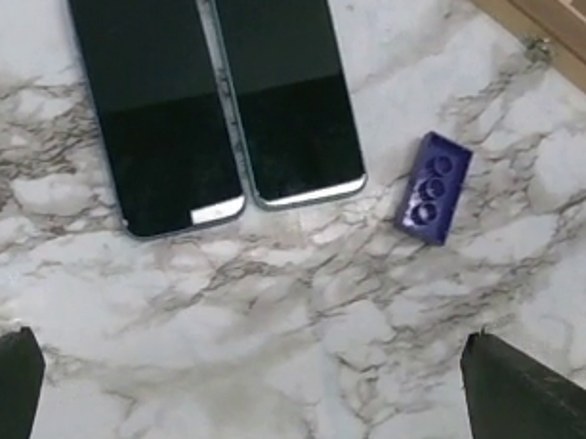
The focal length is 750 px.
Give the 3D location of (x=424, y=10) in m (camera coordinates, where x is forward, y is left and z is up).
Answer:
(0.488, -0.084, 0.134)

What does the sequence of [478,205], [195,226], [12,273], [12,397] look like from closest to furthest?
[12,397] → [12,273] → [195,226] → [478,205]

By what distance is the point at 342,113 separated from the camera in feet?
1.469

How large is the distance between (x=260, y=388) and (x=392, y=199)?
0.139 metres

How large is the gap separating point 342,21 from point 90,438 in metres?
0.285

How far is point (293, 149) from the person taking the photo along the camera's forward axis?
43.5cm

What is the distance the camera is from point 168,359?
1.316ft

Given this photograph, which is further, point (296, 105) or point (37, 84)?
point (296, 105)

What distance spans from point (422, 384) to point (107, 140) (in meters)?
0.231

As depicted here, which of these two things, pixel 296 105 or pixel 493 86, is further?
pixel 493 86

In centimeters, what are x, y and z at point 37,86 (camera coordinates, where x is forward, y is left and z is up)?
(40.2, 13.7, 7.1)

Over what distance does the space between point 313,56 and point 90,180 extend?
0.149 metres

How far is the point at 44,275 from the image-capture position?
38.8 cm

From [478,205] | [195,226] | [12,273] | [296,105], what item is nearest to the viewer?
[12,273]

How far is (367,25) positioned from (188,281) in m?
0.196

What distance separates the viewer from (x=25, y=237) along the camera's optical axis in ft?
1.273

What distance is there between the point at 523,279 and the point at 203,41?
248mm

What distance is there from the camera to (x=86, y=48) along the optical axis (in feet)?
1.328

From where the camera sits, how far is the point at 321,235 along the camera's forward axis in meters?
0.440

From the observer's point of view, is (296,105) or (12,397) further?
(296,105)

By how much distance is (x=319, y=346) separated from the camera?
429 millimetres

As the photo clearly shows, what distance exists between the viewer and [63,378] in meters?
0.382

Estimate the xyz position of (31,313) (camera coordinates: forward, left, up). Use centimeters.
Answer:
(38.3, 13.6, -4.9)
